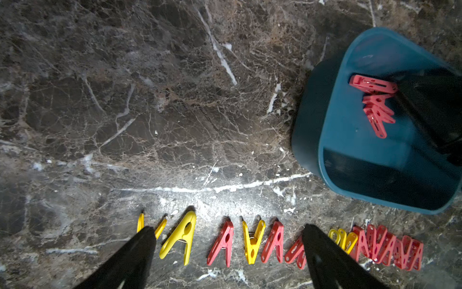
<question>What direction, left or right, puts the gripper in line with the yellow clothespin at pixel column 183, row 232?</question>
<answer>Left</answer>
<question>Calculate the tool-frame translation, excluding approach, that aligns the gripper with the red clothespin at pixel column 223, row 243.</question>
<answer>Left by 4mm, down by 113mm</answer>
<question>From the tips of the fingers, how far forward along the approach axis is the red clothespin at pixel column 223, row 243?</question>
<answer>66mm</answer>
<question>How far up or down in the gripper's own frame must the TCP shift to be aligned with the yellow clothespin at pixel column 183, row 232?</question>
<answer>Down by 87mm</answer>
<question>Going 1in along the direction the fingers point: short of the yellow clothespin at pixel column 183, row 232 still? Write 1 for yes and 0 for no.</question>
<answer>1</answer>
